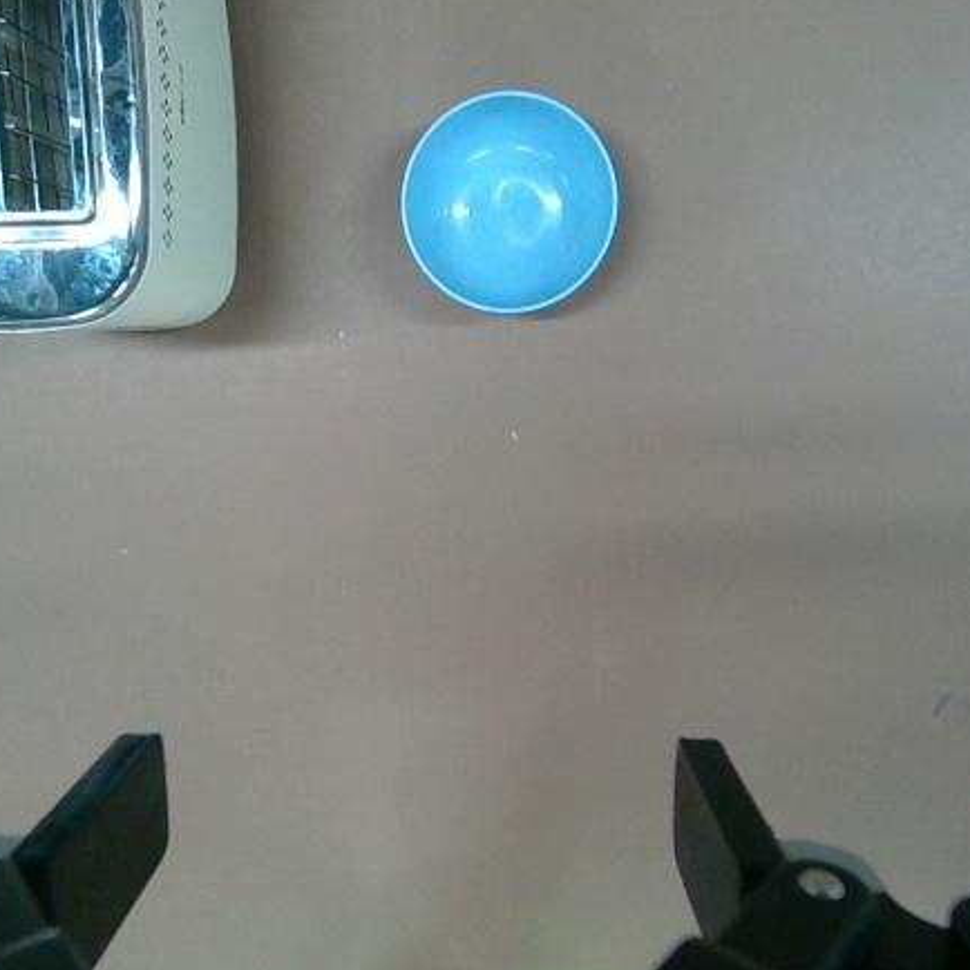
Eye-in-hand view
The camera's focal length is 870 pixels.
Relative to the camera, the blue bowl at pixel <508, 184> sits at a depth of 22.4 inches.
From the image, the width of the blue bowl at pixel <508, 184> is estimated at 5.4 inches.
